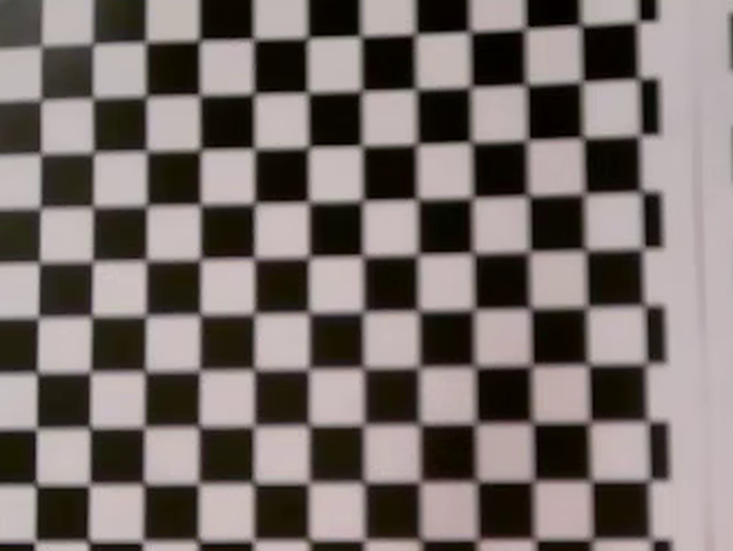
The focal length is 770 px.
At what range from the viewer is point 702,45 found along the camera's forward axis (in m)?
0.088

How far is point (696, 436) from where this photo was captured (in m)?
0.083

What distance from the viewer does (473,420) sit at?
0.088m

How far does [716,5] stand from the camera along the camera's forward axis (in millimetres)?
88

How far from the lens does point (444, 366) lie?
0.293ft

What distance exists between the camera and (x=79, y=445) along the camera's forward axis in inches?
3.77

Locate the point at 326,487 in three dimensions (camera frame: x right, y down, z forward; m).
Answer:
(-0.005, 0.025, 0.090)

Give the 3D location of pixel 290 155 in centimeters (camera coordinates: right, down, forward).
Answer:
(-0.9, -1.4, 9.5)

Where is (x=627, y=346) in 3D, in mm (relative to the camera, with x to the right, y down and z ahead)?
(30, 8, 86)

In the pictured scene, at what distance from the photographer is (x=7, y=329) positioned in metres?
0.099

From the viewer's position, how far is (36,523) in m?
0.096

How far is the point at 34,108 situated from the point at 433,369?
2.27 inches

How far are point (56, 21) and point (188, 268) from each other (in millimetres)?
35

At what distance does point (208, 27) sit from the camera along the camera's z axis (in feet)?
0.325

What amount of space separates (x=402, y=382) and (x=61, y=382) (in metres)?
0.041

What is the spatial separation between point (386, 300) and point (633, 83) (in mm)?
38

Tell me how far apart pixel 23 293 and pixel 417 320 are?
0.047 metres

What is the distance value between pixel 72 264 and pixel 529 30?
0.061 meters
